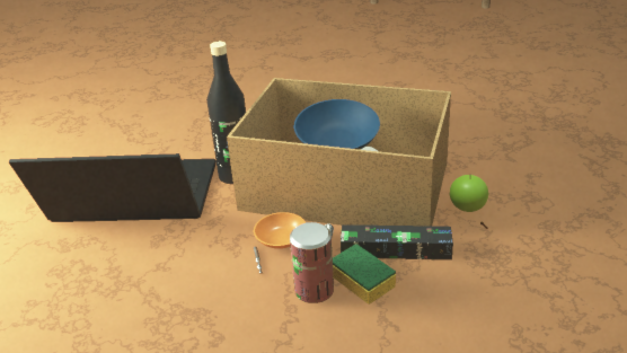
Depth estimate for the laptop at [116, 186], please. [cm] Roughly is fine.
122 cm
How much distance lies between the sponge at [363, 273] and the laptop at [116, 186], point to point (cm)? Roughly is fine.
48 cm
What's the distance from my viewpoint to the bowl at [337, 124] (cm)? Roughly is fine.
133 cm
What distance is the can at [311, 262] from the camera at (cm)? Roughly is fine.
104 cm
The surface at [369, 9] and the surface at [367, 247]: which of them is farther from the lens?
the surface at [369, 9]
